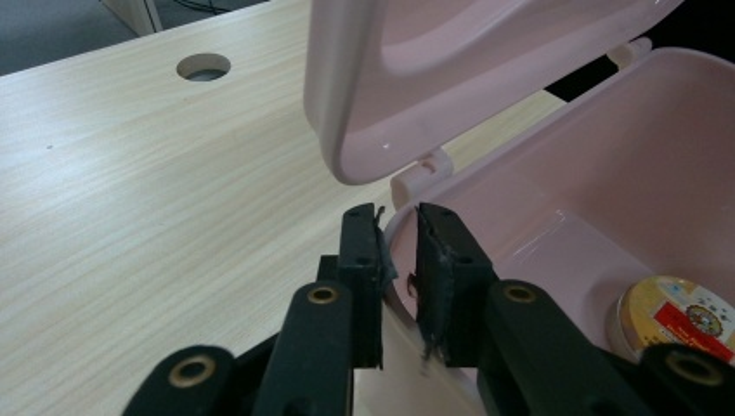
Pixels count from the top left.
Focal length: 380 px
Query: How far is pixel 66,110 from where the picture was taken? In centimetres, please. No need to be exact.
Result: Its depth is about 31 cm.
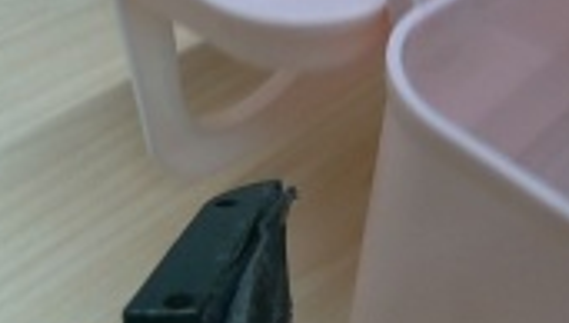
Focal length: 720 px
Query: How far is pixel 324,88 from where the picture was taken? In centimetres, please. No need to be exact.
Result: Its depth is about 33 cm.
